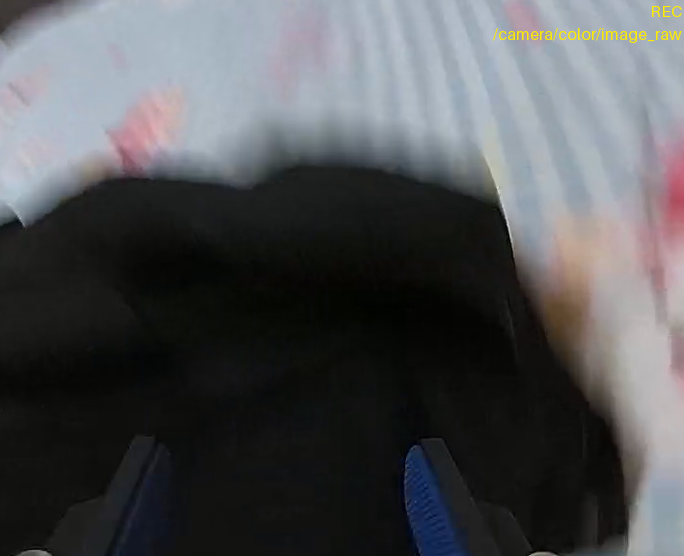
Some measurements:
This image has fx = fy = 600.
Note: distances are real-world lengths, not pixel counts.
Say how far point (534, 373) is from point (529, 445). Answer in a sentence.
The distance from point (534, 373) to point (529, 445) is 3.1 cm.

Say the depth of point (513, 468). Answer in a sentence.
The camera sees point (513, 468) at a depth of 22.2 cm.

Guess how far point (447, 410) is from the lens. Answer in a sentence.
Judging by eye, point (447, 410) is 24.0 cm from the camera.

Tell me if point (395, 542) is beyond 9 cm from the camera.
yes

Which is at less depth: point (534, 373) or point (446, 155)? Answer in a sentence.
Point (534, 373) and point (446, 155) differ in depth, and the closer of them is point (534, 373).

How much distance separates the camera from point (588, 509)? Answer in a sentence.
The z-distance from the camera to point (588, 509) is 22.1 cm.

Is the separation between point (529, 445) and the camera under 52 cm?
yes

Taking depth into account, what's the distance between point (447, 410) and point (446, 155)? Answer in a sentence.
The distance of point (447, 410) from point (446, 155) is about 19.9 cm.

